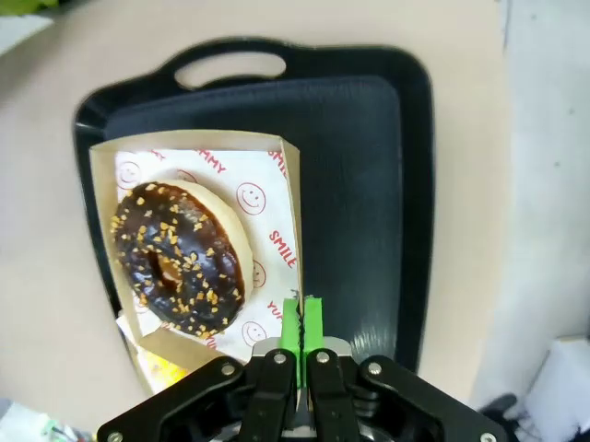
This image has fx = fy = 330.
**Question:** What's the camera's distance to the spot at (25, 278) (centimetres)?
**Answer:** 32.8 centimetres

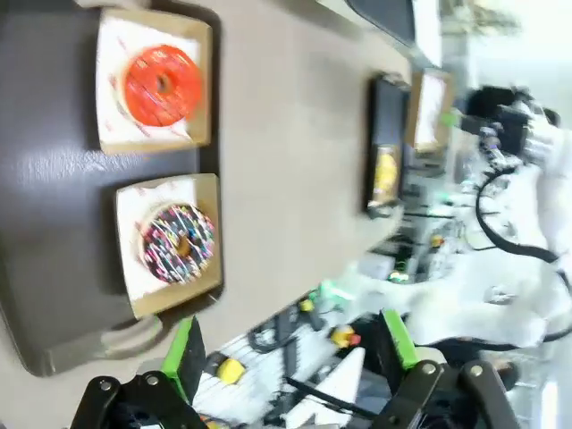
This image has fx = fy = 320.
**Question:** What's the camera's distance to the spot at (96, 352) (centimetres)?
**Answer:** 29.5 centimetres

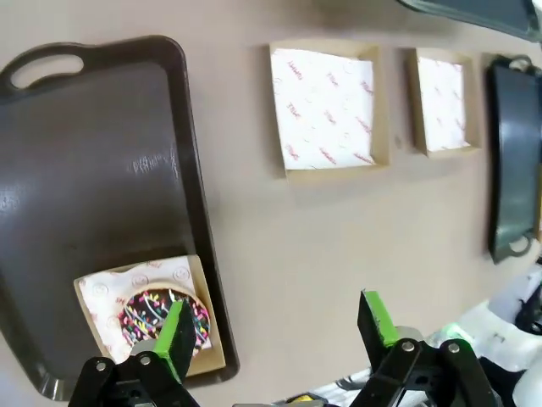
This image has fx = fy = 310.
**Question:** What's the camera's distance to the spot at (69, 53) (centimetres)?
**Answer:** 21.7 centimetres

